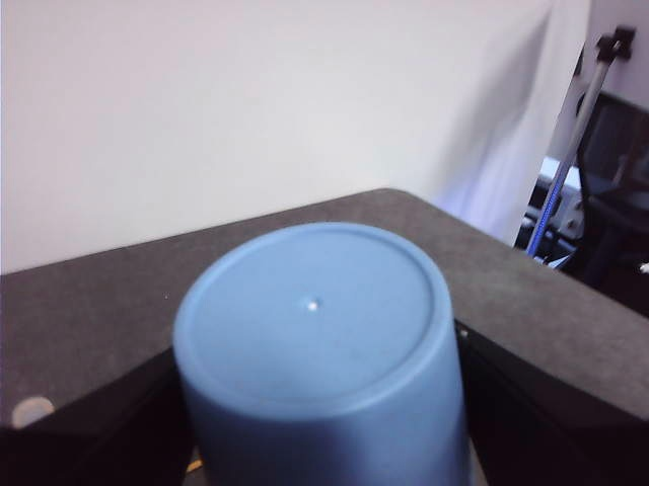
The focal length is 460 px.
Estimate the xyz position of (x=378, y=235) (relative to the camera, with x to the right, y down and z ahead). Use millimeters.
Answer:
(11, -2, 104)

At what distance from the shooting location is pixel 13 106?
1.664ft

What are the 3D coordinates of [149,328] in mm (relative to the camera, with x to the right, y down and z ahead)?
(-210, 98, 532)

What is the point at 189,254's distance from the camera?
671 millimetres

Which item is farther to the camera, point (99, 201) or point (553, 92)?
point (553, 92)

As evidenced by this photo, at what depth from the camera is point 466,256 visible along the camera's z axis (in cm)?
77.2

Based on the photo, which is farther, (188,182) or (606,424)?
(188,182)

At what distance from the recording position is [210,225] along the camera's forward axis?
2.445 feet

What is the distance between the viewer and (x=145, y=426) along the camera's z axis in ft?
0.295

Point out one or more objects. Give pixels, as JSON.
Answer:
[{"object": "stand", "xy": [588, 111]}]

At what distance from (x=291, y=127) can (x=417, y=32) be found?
11.58 inches

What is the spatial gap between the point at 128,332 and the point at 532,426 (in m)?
0.515

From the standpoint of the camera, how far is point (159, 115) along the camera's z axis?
2.004 feet

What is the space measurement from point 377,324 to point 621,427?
40 millimetres

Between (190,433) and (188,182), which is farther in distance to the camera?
(188,182)

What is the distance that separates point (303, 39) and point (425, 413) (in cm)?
69.7

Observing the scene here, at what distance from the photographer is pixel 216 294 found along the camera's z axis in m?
0.097

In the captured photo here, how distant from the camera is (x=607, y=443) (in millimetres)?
68
